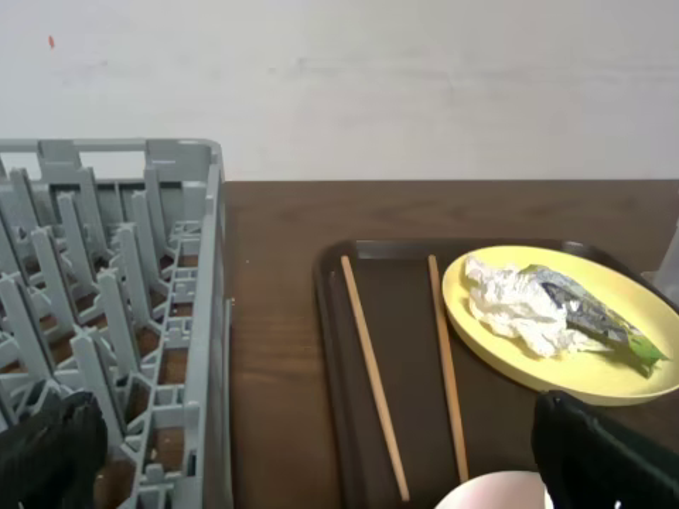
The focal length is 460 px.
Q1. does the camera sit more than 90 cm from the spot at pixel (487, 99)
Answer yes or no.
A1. no

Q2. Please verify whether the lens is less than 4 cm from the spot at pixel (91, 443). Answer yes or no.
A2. no

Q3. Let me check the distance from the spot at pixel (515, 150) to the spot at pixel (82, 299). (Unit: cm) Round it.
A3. 56 cm

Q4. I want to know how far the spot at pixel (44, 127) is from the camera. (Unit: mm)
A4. 527 mm

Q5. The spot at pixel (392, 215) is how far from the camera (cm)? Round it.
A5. 54 cm

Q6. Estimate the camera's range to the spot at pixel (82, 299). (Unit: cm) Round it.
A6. 36 cm

